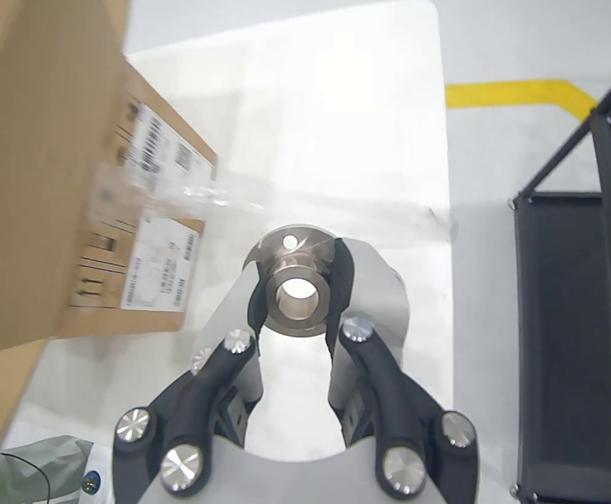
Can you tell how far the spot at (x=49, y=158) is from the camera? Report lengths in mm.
169 mm.
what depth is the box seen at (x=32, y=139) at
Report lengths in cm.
15.4 cm.
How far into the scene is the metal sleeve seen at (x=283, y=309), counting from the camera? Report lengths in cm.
12.6 cm.
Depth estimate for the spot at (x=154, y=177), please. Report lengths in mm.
284 mm.
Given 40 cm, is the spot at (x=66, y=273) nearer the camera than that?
Yes.
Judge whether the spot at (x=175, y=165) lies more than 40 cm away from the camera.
No.
